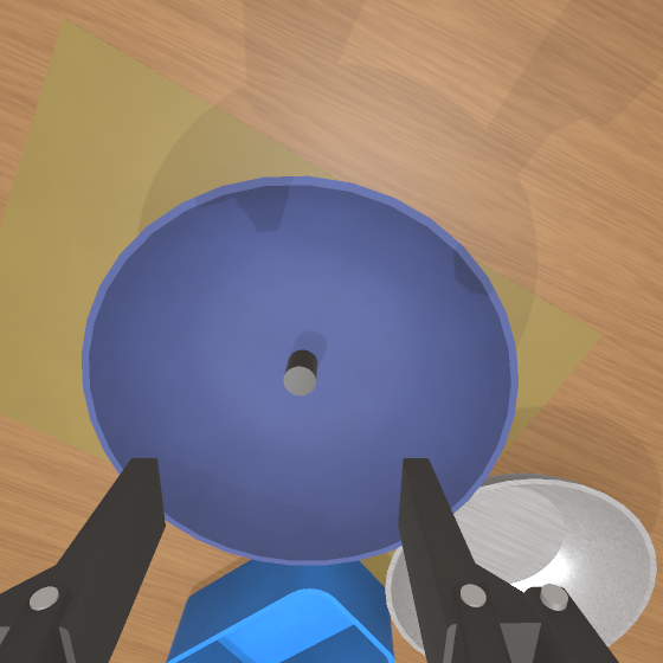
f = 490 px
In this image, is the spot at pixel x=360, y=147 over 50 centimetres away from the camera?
No
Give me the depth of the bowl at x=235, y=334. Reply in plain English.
The depth is 25.0 centimetres.
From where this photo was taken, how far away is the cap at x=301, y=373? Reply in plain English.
Looks like 23.5 centimetres.
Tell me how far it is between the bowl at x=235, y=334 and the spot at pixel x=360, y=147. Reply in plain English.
Roughly 10.8 centimetres in a straight line.
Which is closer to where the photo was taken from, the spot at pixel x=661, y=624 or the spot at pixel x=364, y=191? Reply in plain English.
The spot at pixel x=364, y=191 sits closer.
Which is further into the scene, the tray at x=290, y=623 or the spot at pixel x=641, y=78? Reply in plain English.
It's the tray at x=290, y=623.
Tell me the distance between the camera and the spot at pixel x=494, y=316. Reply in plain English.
It's about 19.2 centimetres away.
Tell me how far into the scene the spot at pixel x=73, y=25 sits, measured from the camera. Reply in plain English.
It's about 20.6 centimetres away.
